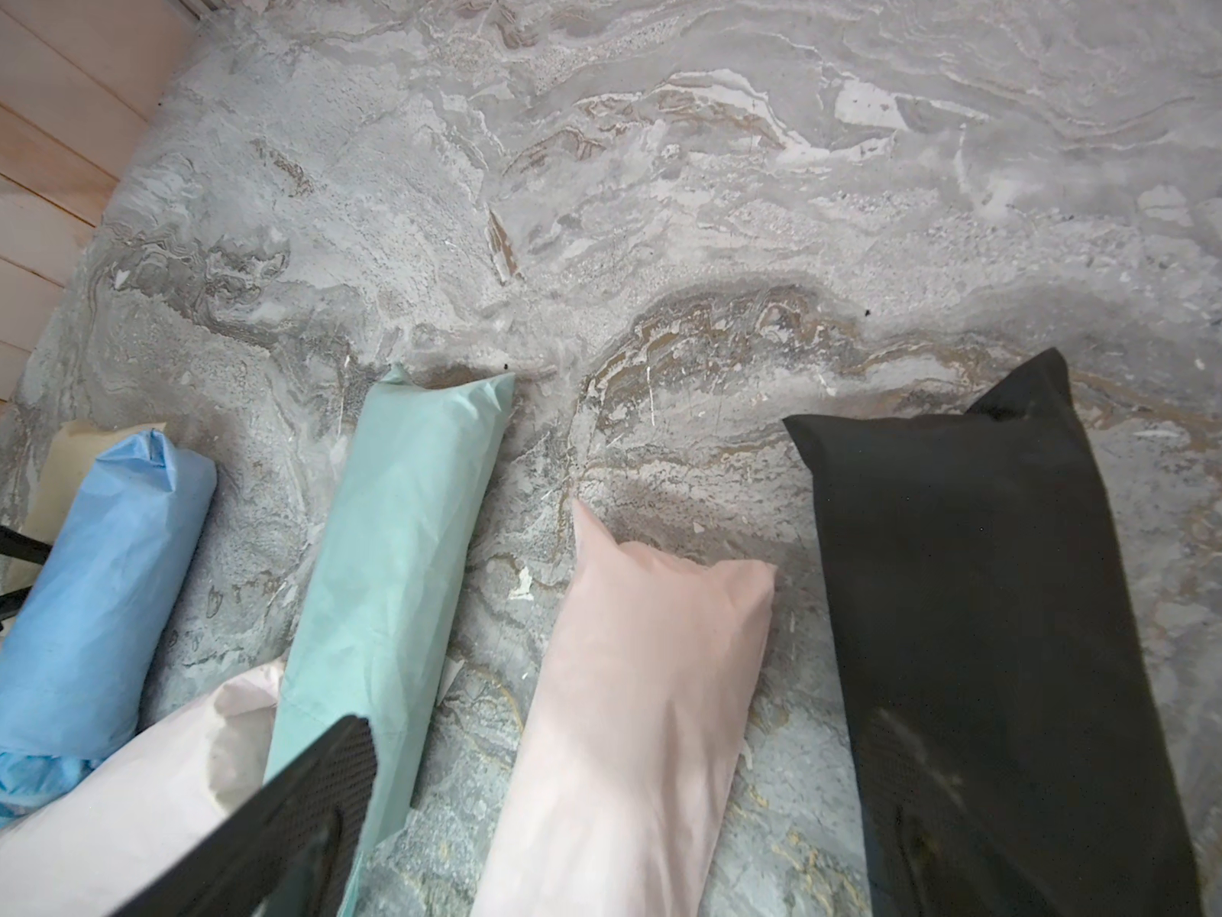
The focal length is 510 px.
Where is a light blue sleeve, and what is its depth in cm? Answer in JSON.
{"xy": [369, 651], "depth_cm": 20.1}
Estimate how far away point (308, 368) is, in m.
0.32
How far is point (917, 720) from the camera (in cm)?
14.7
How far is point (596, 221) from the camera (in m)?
0.27
